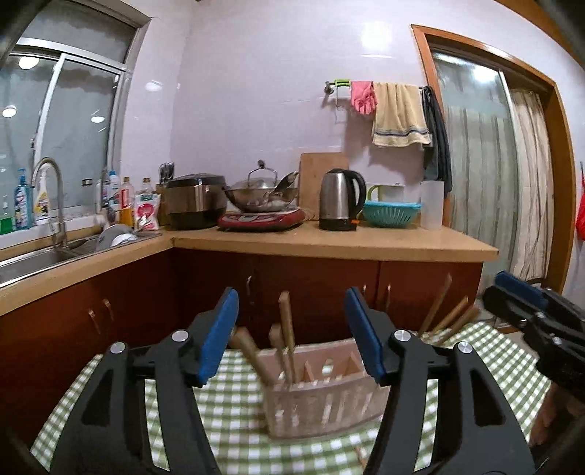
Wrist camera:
[request] Give me the depth of the spot at pixel (461, 156). Tell me briefly.
[reply] Close to 114 centimeters.
[request] Give an estimate of the distance between the spot at pixel (173, 200) and the spot at pixel (438, 246). Tell me briefly.
[reply] approx 100 centimeters
[request] From where this photo was taken, how far away is the spot at pixel (438, 246)? Tell me briefly.
[reply] 57 centimeters or so.
